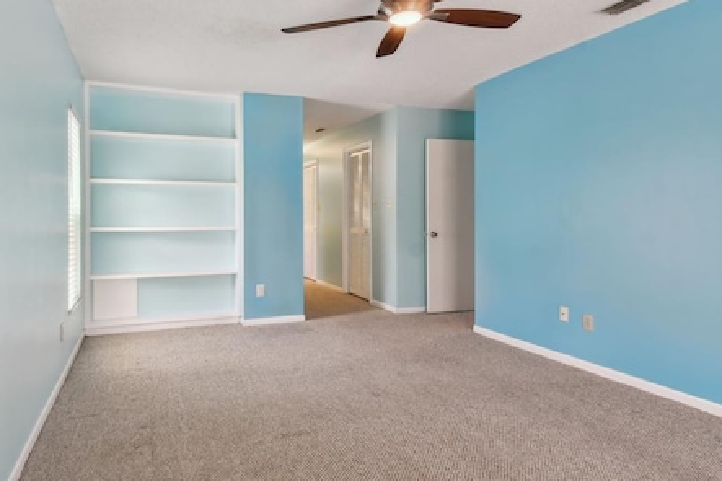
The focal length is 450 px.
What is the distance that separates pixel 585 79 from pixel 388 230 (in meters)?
2.66

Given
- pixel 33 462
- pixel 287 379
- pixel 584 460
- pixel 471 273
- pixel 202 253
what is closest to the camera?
pixel 33 462

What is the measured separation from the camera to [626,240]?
345 cm

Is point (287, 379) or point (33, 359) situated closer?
point (33, 359)

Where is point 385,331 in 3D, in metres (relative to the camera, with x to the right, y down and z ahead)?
(0.21, 0.91, 4.69)

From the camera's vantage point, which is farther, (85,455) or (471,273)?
(471,273)

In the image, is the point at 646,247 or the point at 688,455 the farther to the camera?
the point at 646,247

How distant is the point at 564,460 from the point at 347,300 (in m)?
4.05

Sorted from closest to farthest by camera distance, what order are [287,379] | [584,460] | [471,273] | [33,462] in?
[33,462]
[584,460]
[287,379]
[471,273]

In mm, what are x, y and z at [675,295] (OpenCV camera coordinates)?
(1940, 335, 3196)

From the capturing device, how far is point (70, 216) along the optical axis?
10.8 ft

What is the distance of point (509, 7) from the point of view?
2.92 meters

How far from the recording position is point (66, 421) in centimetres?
242

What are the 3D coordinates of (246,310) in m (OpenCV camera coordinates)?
(-1.24, 0.74, 4.75)

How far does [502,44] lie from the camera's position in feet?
11.8

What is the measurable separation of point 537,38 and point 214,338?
3.71m

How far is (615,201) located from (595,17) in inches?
50.0

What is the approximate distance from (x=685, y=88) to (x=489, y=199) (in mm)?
1812

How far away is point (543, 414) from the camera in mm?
2904

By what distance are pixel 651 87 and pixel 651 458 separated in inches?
89.5

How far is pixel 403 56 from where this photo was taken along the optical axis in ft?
12.1

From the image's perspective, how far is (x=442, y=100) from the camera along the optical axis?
5.26 meters

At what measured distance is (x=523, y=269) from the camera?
14.0 feet
